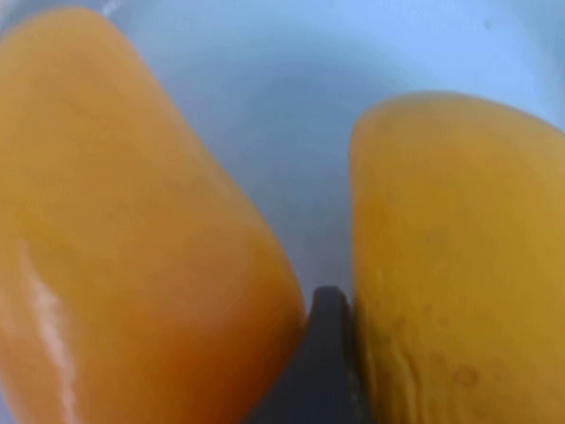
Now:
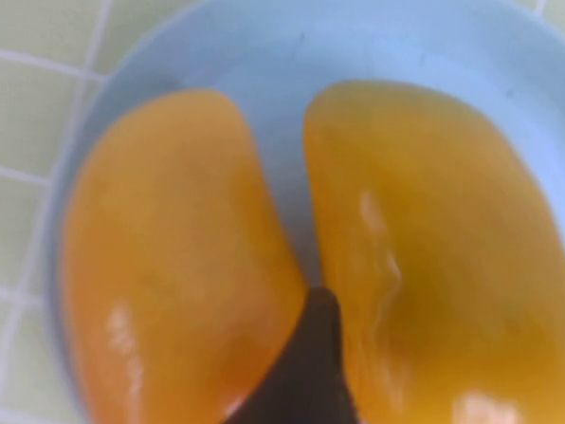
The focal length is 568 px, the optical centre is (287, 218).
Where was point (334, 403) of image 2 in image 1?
on the gripper
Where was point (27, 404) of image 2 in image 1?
out of view
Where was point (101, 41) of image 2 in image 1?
out of view
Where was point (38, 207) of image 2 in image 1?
out of view
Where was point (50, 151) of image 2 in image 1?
out of view
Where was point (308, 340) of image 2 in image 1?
on the gripper
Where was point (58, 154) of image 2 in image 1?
out of view
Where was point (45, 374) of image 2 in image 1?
out of view
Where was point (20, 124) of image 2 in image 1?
out of view
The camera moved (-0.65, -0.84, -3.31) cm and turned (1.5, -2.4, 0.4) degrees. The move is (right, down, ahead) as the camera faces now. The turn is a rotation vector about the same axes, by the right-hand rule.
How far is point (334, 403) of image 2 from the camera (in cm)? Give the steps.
Same point in image 1: it moves with the camera, so can't triangulate
Estimated depth ≈ 8.4 cm
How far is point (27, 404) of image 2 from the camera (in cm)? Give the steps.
Same point in image 1: out of view, so can't triangulate
Estimated depth ≈ 19.7 cm
